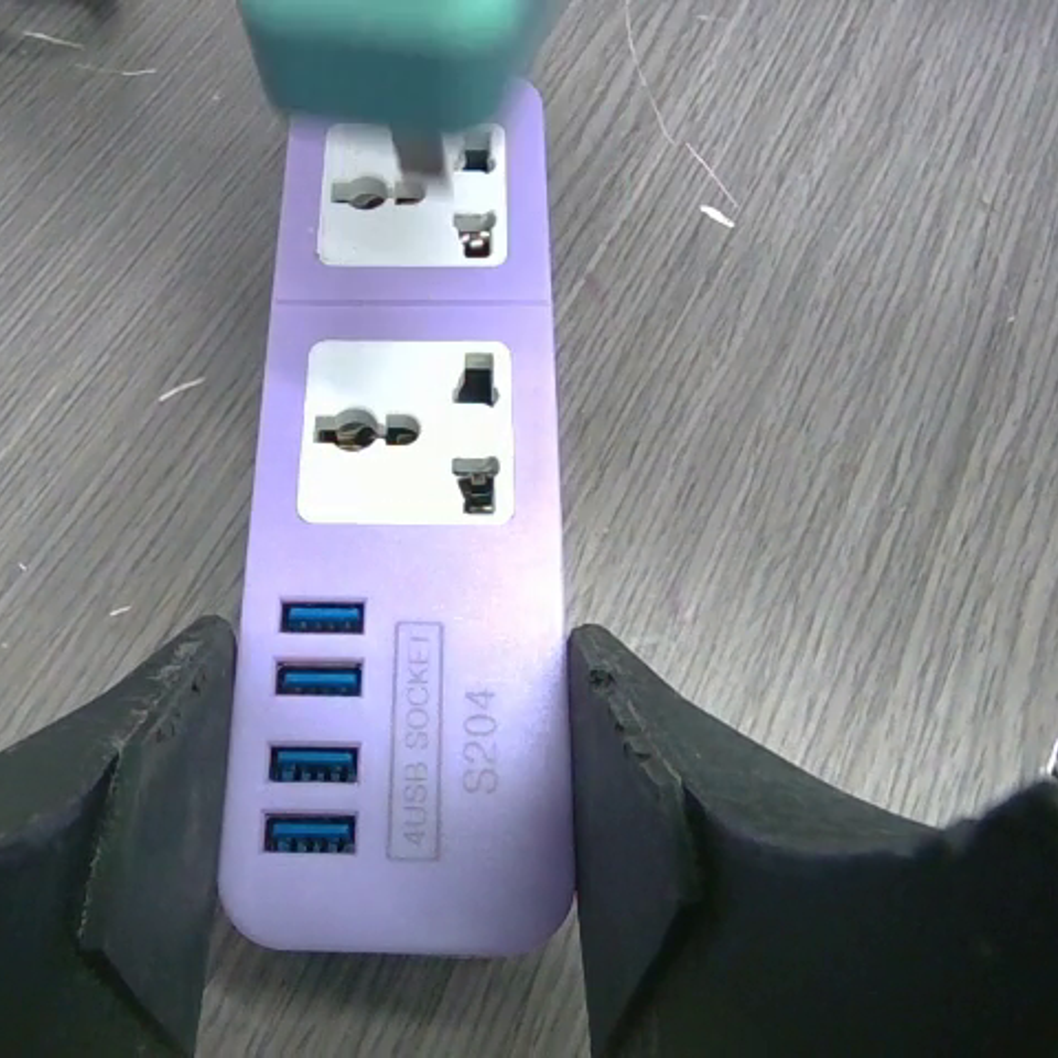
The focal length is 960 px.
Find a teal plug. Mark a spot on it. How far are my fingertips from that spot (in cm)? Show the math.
Where the fingertips would meet: at (393, 650), depth ≈ 14.9 cm
Teal plug: at (406, 65), depth ≈ 8.3 cm
Forward = object depth - fingertip depth = 8.3 - 14.9 = -6.6 cm
Right of the fingertips ≈ 0.2 cm
Down from the fingertips ≈ -5.9 cm
Straight-line distance = √(forward² + right² + down²) = √((-6.6)² + 0.2² + (-5.9)²) = 8.9 cm
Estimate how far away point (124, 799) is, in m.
0.089
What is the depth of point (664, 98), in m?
0.228
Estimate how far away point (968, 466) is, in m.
0.185
